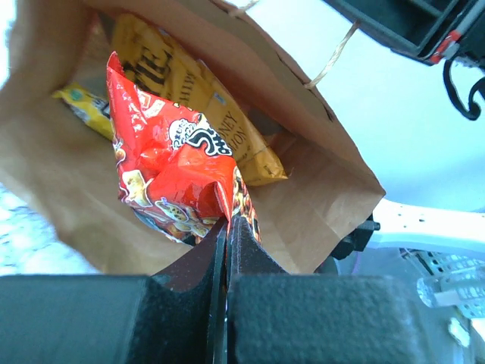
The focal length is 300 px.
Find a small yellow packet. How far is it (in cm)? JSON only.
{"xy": [89, 108], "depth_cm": 36.3}
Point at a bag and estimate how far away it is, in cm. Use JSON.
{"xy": [56, 163], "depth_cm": 32.7}
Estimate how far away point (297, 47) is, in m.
0.65
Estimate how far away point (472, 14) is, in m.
0.18
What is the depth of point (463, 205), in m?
0.65
